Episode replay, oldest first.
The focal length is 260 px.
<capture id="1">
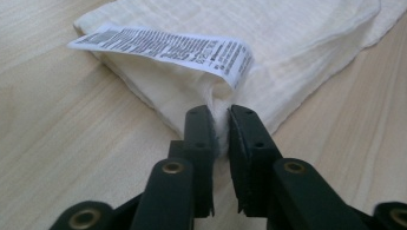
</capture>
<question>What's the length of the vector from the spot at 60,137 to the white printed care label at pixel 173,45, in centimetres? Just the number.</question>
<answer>7</answer>
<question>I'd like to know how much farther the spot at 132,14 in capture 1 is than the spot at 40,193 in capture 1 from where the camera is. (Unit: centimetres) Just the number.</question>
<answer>6</answer>
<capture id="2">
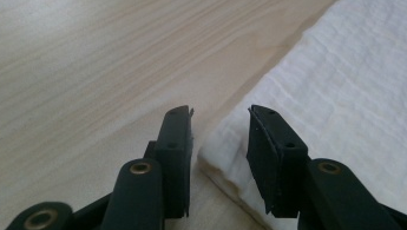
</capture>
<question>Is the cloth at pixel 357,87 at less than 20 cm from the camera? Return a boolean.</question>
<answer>true</answer>
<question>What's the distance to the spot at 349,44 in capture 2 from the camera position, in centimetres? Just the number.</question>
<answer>18</answer>
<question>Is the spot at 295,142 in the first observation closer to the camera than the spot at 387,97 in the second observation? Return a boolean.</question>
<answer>true</answer>
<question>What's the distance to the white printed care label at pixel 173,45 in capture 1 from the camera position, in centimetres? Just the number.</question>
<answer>13</answer>
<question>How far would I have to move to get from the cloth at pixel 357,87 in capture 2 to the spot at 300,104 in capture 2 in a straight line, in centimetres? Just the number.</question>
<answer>5</answer>
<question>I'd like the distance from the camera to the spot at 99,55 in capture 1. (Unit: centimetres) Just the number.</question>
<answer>14</answer>
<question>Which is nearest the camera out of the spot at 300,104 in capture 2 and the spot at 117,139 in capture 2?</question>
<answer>spot at 117,139 in capture 2</answer>
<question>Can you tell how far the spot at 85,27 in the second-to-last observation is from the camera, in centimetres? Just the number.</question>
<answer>15</answer>
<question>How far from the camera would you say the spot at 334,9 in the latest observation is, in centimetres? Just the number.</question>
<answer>20</answer>
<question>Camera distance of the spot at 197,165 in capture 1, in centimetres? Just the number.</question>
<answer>8</answer>
